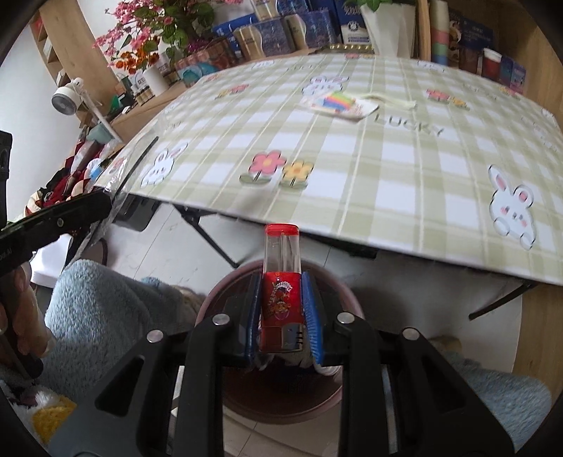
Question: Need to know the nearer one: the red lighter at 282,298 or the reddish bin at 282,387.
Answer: the red lighter

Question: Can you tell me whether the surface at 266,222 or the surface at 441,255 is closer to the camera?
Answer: the surface at 441,255

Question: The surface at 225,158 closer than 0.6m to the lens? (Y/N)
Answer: Y

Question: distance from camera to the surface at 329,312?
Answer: ~0.083m

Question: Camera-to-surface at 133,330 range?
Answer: ~0.292m

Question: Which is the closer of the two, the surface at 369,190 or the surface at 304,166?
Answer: the surface at 369,190

